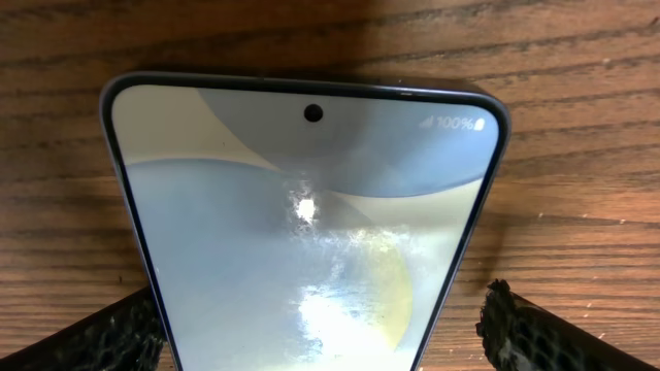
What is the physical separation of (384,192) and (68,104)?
0.217 ft

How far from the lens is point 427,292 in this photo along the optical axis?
0.093 meters

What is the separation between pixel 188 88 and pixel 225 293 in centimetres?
5.4

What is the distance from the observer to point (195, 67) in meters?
0.062

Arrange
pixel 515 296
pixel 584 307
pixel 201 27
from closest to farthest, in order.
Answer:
pixel 201 27 → pixel 515 296 → pixel 584 307

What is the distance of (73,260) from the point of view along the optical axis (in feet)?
0.285

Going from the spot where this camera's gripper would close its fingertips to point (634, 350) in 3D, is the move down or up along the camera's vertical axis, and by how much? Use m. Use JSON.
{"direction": "down", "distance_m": 0.029}

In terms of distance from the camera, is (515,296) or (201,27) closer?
(201,27)

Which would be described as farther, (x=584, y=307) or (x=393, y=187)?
(x=584, y=307)

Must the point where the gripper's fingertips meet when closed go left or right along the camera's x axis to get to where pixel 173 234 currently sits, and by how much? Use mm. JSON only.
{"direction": "left", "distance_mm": 36}

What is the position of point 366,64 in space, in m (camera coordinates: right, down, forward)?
(0.007, -0.023, 0.064)

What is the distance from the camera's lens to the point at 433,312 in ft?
0.321

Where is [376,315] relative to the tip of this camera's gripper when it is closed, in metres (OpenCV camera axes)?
(0.014, 0.004, 0.001)

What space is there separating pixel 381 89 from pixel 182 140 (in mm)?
40

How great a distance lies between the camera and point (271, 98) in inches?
2.46

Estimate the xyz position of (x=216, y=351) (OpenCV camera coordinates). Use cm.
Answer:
(-3.5, 5.1, 10.2)

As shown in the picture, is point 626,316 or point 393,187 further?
point 626,316

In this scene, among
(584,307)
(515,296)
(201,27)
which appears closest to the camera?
(201,27)

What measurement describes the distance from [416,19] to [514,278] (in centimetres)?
8.1

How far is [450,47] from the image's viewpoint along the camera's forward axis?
2.50 inches

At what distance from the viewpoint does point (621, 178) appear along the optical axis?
0.269 feet

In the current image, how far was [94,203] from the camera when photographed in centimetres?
7.8

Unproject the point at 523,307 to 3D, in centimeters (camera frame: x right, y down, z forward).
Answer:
(4.7, 3.0, 8.2)

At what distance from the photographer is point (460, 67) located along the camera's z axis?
6.5cm

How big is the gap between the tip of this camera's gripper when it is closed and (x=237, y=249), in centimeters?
3.2

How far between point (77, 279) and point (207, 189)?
0.175 feet

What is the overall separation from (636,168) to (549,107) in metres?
0.032
